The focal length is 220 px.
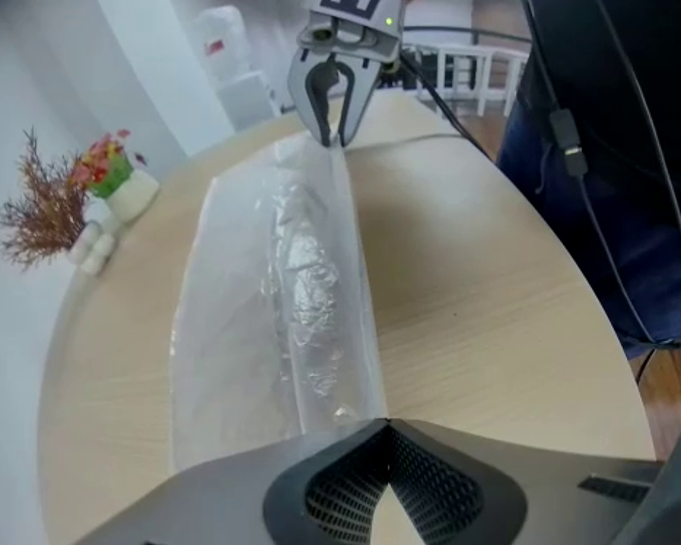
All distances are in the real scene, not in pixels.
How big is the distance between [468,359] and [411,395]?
37 millimetres

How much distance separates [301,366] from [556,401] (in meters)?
0.148

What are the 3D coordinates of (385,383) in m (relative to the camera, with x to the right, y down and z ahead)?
(0.023, 0.059, 0.105)

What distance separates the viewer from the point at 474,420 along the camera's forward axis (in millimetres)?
79

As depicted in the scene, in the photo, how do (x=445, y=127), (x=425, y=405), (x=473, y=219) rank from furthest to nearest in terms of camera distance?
1. (x=445, y=127)
2. (x=473, y=219)
3. (x=425, y=405)

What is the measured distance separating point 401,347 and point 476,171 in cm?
18.7

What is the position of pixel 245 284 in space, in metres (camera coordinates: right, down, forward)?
(-0.078, 0.009, 0.179)

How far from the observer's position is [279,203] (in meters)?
0.231

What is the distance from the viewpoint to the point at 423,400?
0.308 feet

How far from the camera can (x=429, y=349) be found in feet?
0.354

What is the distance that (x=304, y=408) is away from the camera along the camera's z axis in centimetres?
12.2

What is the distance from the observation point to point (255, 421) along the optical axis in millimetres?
116

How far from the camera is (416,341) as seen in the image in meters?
0.113

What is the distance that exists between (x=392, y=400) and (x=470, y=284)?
0.276 ft

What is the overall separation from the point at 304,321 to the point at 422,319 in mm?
75

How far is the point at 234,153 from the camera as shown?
1.286 ft

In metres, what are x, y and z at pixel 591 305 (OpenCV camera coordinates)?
(0.159, 0.014, 0.085)

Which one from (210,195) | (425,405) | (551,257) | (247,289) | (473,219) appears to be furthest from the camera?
(210,195)

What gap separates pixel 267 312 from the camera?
0.157 metres

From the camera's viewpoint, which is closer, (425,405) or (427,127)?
(425,405)

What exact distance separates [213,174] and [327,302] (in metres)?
0.360

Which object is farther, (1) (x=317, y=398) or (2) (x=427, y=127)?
(2) (x=427, y=127)
